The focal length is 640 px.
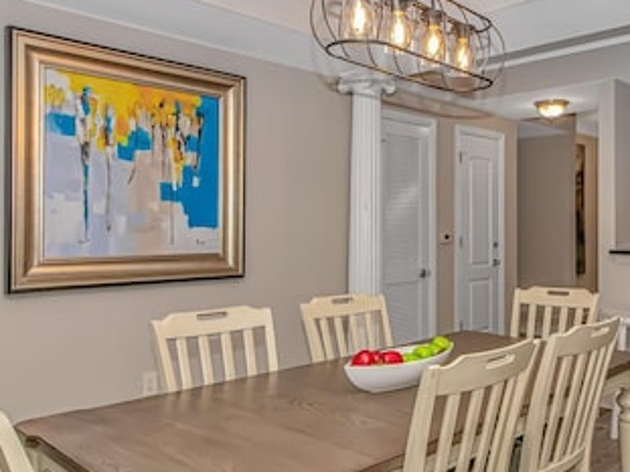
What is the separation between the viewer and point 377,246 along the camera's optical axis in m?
4.27

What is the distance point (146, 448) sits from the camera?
5.66ft

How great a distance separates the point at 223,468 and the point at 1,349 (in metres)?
2.01

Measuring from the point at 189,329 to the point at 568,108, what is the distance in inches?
145

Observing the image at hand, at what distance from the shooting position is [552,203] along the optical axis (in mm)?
6757

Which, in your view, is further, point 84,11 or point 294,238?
point 294,238

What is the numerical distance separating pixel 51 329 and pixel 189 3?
5.45ft

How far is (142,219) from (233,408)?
1.69m

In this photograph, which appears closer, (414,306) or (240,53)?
(240,53)

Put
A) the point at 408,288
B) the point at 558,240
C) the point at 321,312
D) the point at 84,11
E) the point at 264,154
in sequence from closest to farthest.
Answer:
the point at 321,312 < the point at 84,11 < the point at 264,154 < the point at 408,288 < the point at 558,240

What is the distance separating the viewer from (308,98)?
419cm

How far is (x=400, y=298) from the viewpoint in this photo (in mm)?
4972

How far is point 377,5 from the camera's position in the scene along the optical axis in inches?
83.4

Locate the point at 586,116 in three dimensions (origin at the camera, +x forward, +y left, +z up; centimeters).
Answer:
(624, -283, 125)

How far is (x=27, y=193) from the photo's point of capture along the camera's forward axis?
3165mm

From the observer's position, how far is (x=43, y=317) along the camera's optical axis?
3296 millimetres

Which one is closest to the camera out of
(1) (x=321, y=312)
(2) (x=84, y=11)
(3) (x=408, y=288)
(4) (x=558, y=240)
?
(1) (x=321, y=312)

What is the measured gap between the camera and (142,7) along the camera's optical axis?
3.18m

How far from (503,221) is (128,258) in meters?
3.50

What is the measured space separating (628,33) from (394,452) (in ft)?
10.2

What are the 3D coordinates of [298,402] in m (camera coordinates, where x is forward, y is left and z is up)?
(2.08, 0.04, -0.52)

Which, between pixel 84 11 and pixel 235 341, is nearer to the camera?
pixel 84 11

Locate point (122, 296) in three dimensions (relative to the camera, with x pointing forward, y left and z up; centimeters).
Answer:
(351, 94, -30)
